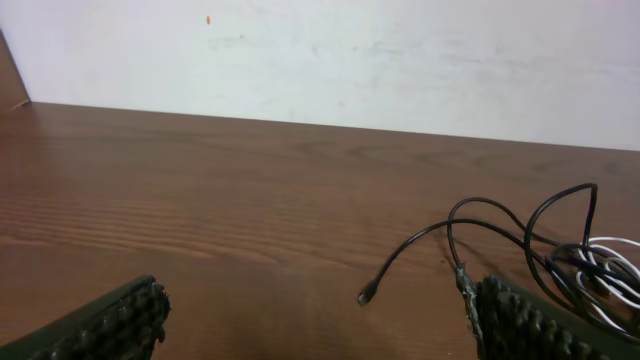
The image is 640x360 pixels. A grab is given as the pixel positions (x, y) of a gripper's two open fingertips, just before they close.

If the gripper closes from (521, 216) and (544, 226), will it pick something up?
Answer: Yes

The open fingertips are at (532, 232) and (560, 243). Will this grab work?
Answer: No

